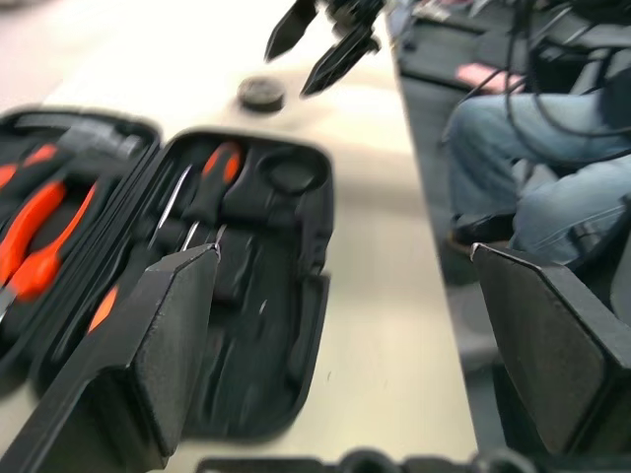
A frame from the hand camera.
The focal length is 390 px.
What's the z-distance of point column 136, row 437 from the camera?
~2.5 inches

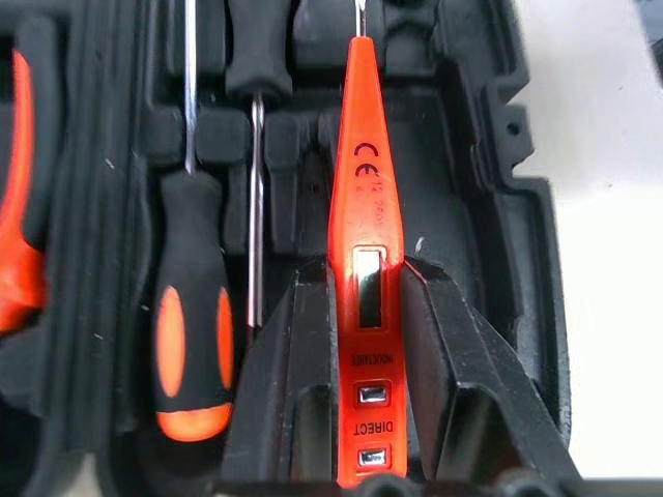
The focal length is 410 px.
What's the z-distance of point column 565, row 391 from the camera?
~4.9 inches

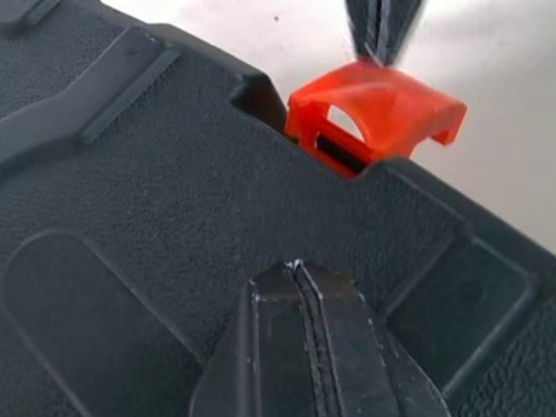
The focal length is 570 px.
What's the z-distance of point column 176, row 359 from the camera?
~3.8 inches

